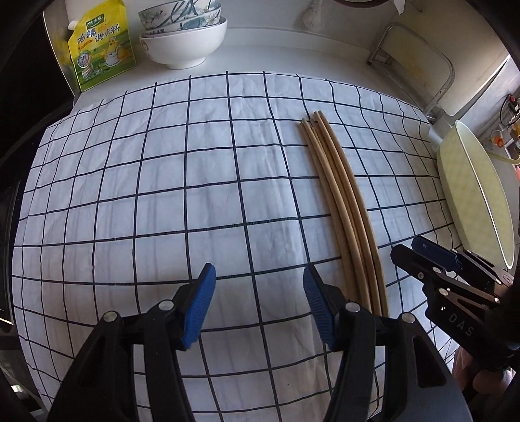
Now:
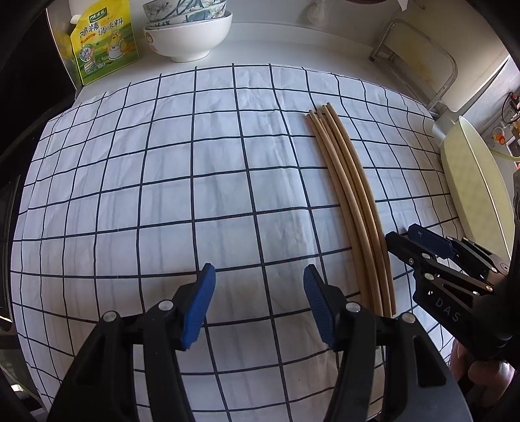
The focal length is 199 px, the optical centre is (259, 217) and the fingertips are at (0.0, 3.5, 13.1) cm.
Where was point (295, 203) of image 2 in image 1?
[285, 214]
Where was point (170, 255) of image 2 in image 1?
[165, 263]
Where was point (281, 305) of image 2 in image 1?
[270, 313]
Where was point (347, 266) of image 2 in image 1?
[337, 275]
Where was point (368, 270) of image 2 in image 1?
[358, 278]
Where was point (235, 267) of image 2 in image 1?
[226, 276]
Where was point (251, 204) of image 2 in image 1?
[242, 215]
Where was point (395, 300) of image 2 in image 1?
[387, 306]
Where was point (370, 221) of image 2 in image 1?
[361, 230]
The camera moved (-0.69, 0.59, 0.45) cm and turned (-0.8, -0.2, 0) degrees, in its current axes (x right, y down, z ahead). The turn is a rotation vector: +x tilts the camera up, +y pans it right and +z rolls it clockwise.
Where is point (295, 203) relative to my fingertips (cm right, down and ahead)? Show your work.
In image 1: (285, 214)
Lens distortion: small
Without the rotation = (285, 214) rotated by (0.8, 0.2, 0) degrees = (286, 211)
Parallax in x = 286 - 295 = -9 px, too small to triangulate
Depth ~ 15.9 cm
Right of the camera = (x - centre x) * depth / focal length = (295 - 259) * 15.9 / 199 = 2.9 cm
Down from the camera = (y - centre y) * depth / focal length = (203 - 217) * 15.9 / 199 = -1.1 cm
Offset = (right, down, depth) - fingertips = (2.9, -1.1, 15.9) - (0.0, 3.5, 13.1) = (2.9, -4.6, 2.8) cm
Would the fingertips close on that exact spot? no
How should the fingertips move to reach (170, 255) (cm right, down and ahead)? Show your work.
In image 1: (165, 263)
Lens distortion: too large to triangulate
Depth ~ 13.5 cm
Right of the camera ~ -6.5 cm
Down from the camera ~ 2.8 cm
Offset = (right, down, depth) - fingertips = (-6.5, 2.8, 13.5) - (0.0, 3.5, 13.1) = (-6.5, -0.7, 0.4) cm
Would the fingertips close on that exact spot? no
